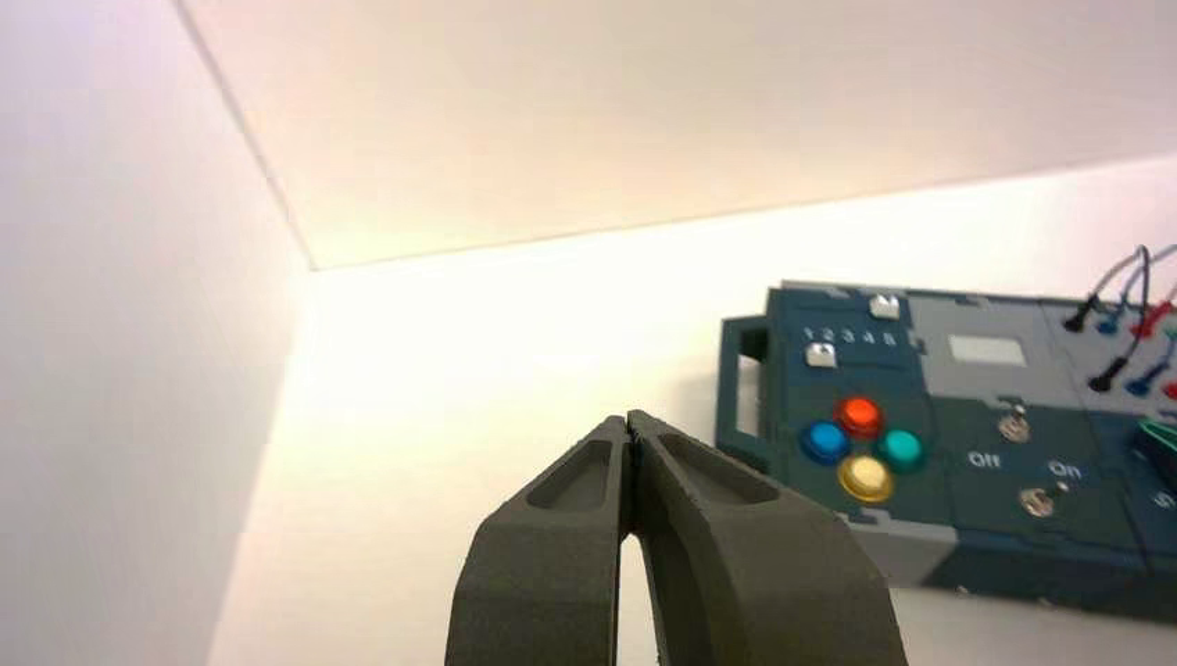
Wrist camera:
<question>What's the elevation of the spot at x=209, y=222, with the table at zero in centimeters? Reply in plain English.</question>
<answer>Relative to the table, the height of the spot at x=209, y=222 is 15.2 cm.</answer>
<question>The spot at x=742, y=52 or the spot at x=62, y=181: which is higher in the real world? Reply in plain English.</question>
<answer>Of the spot at x=742, y=52 and the spot at x=62, y=181, the spot at x=62, y=181 is higher.</answer>
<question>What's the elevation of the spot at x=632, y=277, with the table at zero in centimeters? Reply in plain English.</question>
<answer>The spot at x=632, y=277 is 0.0 cm above the table.</answer>
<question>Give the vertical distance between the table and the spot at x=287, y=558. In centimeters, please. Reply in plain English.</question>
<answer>The spot at x=287, y=558 is 0.0 cm above the table.</answer>
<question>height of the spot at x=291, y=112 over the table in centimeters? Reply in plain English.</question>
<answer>The spot at x=291, y=112 is 18.0 cm above the table.</answer>
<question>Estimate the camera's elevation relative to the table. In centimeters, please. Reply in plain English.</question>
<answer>The lens's height over the table is 44.2 cm.</answer>
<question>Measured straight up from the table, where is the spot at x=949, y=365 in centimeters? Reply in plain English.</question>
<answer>The spot at x=949, y=365 is 8.1 cm above the table.</answer>
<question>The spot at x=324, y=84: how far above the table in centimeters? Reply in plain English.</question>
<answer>The spot at x=324, y=84 is 20.1 cm above the table.</answer>
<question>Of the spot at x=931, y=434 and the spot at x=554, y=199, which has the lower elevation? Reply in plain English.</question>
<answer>The one that's lower is the spot at x=554, y=199.</answer>
